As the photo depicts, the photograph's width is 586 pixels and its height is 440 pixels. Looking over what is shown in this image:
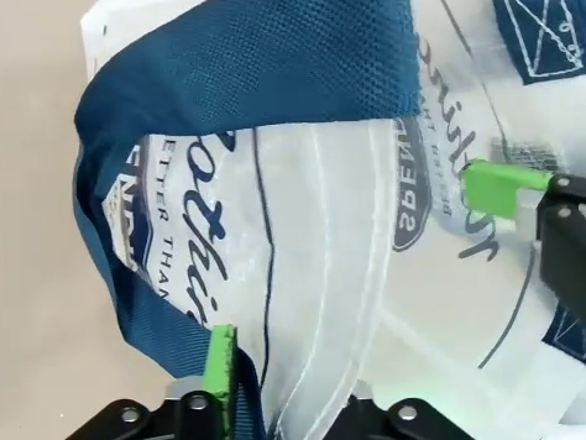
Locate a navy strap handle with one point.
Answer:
(255, 62)

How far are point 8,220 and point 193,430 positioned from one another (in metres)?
0.317

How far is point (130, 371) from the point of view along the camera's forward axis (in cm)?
39.3

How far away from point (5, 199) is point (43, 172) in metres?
0.041

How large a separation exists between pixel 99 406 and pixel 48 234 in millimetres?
177

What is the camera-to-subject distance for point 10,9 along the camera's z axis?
28.5 centimetres

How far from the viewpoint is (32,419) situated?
1.157ft

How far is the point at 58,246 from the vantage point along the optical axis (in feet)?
1.128

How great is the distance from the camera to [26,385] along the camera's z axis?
34.6 centimetres

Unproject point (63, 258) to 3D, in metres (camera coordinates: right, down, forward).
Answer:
(-0.196, 0.032, 0.347)

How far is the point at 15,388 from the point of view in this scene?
0.341 meters

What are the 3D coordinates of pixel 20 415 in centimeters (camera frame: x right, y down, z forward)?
(-26.3, 18.8, 34.6)

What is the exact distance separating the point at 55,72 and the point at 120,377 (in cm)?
28.4

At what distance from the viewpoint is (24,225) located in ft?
1.071

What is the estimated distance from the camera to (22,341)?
0.340 meters
